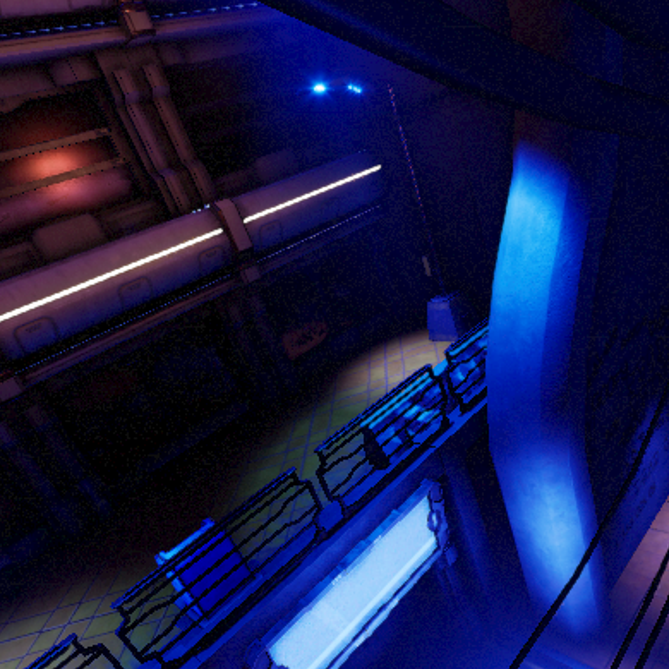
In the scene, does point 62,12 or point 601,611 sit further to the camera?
point 62,12

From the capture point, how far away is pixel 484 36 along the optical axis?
1706 millimetres

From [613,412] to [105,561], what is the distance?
31.5 ft

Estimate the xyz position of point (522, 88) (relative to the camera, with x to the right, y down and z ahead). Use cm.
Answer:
(63, -79, 187)

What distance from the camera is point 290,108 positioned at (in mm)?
14812

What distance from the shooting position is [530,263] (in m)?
8.21

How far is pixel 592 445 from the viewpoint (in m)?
9.04

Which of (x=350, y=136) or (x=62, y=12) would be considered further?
(x=350, y=136)

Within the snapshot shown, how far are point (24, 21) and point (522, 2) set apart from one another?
7969 millimetres

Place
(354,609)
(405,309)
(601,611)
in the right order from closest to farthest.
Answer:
(354,609), (601,611), (405,309)

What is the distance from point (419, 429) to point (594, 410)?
3155 millimetres

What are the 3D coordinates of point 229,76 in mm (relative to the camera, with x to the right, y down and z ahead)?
(-2182, -5587, 13828)

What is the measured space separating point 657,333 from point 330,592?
835cm

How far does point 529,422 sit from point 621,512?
162 inches

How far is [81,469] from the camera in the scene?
37.5 feet

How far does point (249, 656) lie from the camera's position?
6.45 metres

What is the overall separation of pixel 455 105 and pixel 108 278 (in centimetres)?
798

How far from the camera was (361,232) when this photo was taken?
15.8 meters

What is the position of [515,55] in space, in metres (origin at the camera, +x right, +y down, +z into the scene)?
(0.58, -0.85, 1.80)

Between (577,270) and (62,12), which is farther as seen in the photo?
(62,12)

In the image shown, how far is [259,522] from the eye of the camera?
369 inches

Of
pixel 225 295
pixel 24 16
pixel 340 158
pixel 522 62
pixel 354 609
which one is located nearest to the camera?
pixel 522 62

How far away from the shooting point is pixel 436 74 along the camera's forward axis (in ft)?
5.57
